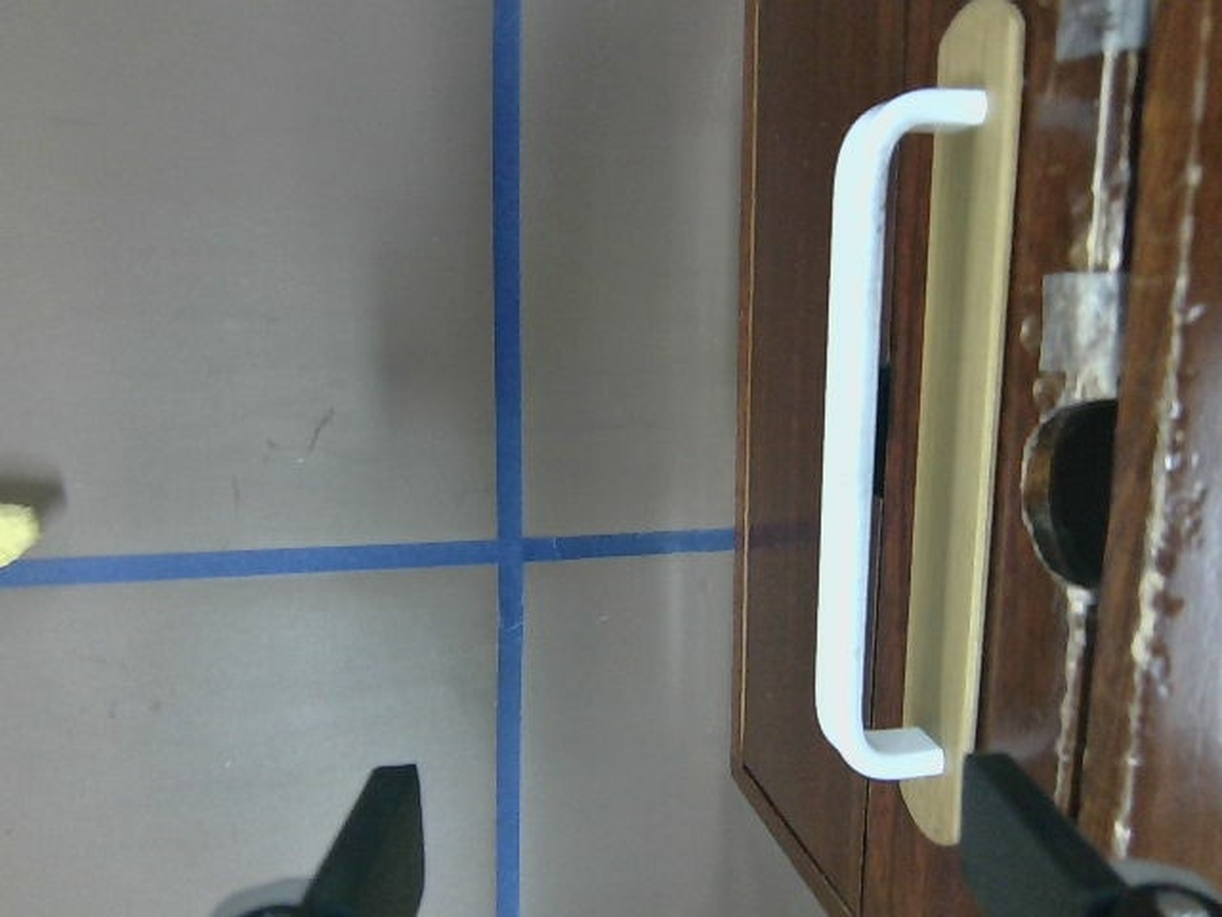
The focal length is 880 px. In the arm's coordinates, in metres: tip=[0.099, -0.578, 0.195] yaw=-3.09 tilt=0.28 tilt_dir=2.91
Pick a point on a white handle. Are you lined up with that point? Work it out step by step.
White handle: at (875, 753)
Going straight down, the gripper lands at: (513, 518)
Offset right in the picture ≈ 0.065 m
Offset up in the picture ≈ -0.027 m
Picture right, in the arm's axes = (cos(yaw), sin(yaw)) = (cos(-3.09), sin(-3.09)) = (-0.999, -0.052)
Picture up, in the arm's axes = (-sin(yaw), cos(yaw)) = (0.052, -0.999)
Move = offset right × picture right + offset up × picture up = 0.065 × (-0.999, -0.052) + (-0.027) × (0.052, -0.999) = (-0.066, 0.024) m
Goal = tip + move = (0.099, -0.578) + (-0.066, 0.024) = (0.033, -0.554) m
Length of the move = √((-0.066)² + 0.024²) = 0.070 m
Lined up (within 0.02 m)? 0.070 ≥ 0.02, so no
